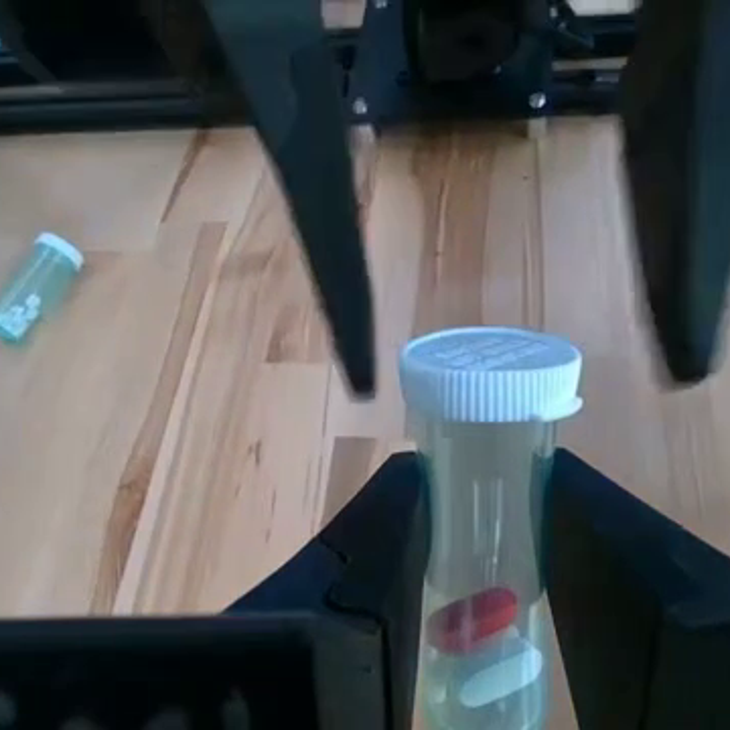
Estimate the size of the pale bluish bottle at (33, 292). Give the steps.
Physical size ≈ 6.3 cm
Opposite edges: (2, 338), (68, 242)
Apparent size = sqrt((68 - 2)^2 + (338 - 242)^2) = 116 px
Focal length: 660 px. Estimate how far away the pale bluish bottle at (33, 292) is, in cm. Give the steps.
Depth = focal length * physical size / apparent size = 660 * 6.3 / 116 = 35.8 cm
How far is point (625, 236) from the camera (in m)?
0.356
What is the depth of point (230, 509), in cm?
30.3
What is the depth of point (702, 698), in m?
0.053
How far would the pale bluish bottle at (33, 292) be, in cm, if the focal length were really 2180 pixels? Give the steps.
Depth = focal length * physical size / apparent size = 2180 * 6.3 / 116 = 118.4 cm
